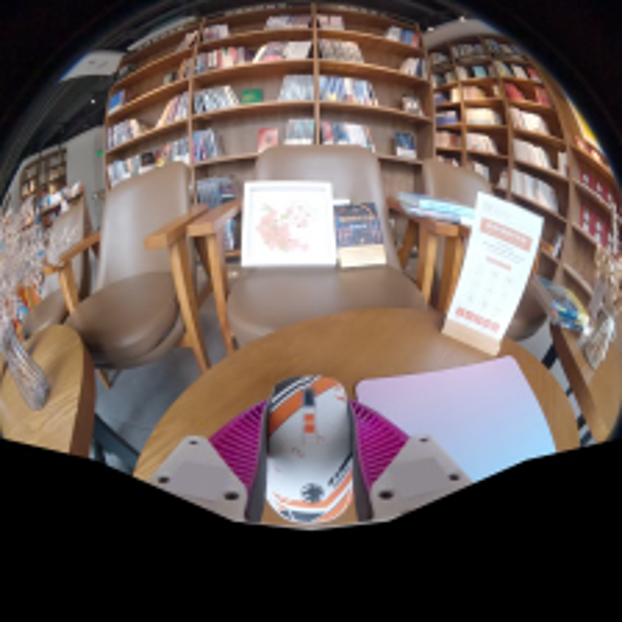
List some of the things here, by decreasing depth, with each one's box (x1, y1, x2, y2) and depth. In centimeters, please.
dark blue book: [333, 203, 386, 267]; 72.4 cm
white framed floral picture: [242, 180, 336, 267]; 71.5 cm
brown leather armchair: [408, 158, 547, 342]; 60.9 cm
brown leather armchair: [189, 144, 425, 353]; 56.0 cm
brown leather armchair: [58, 164, 208, 372]; 55.7 cm
white menu sign: [444, 192, 544, 355]; 22.5 cm
pink blue mouse pad: [355, 355, 555, 483]; 20.0 cm
pink blue mouse pad: [267, 375, 353, 525]; 12.0 cm

